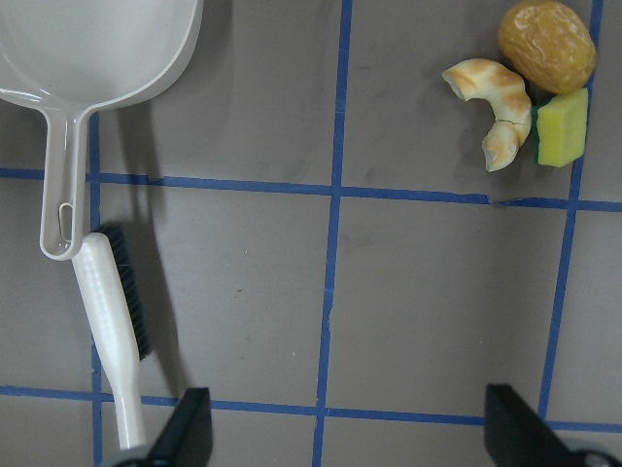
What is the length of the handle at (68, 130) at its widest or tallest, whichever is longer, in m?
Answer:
I'd guess 0.128 m.
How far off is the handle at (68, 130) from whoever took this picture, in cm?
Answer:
38.5 cm.
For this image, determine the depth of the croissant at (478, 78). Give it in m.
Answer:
About 0.407 m.
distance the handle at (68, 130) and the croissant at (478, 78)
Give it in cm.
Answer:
Estimated: 36.3 cm.
